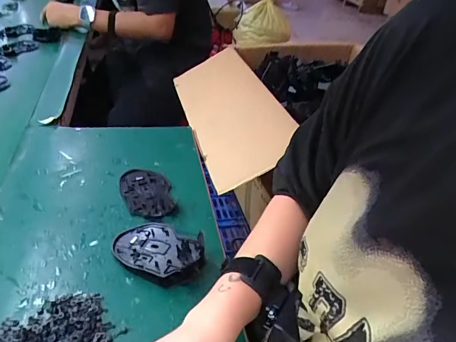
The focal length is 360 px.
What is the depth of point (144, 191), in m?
0.546
